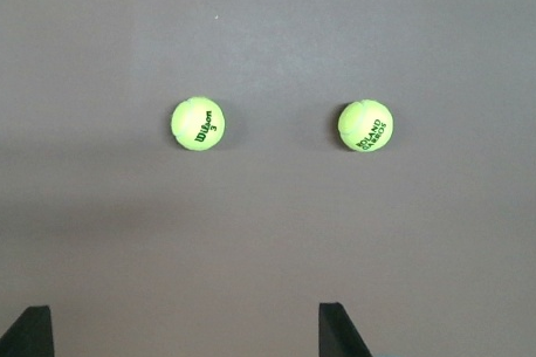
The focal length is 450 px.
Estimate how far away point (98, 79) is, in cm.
59.9
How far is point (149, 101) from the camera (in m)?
0.606
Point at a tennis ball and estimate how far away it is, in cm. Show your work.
Location: (198, 124)
Opposite edges: (197, 96), (197, 150)
Size in pixels = 150 - 96 = 54 px
Real size ~ 6.6 cm
Depth = focal length * real size / size in pixels = 450 * 6.6 / 54 = 55.0 cm
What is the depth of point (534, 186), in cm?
64.9
